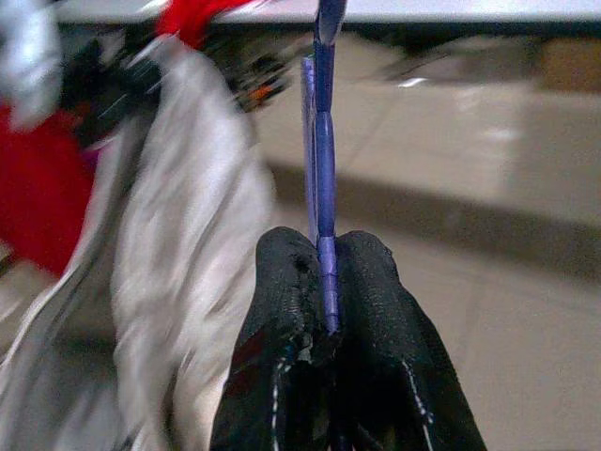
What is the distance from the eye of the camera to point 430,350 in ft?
0.197

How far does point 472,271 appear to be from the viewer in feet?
3.266

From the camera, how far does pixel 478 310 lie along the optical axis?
92.3 cm

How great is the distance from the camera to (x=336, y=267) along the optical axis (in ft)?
0.271

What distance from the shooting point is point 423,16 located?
44.5 centimetres

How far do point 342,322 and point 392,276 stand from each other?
0.016m

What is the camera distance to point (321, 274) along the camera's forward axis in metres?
0.079

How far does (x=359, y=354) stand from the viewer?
61 mm

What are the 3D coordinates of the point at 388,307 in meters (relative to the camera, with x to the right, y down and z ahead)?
(0.015, 0.015, 0.066)

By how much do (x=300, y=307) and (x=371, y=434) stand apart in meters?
0.022

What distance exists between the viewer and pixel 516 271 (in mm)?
977

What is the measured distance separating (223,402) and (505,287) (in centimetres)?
104.8

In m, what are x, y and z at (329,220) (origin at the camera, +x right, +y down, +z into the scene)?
(0.007, 0.000, 0.094)

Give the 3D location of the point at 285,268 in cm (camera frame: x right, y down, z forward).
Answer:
(-0.3, 0.9, 7.6)

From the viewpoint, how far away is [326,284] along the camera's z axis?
76mm
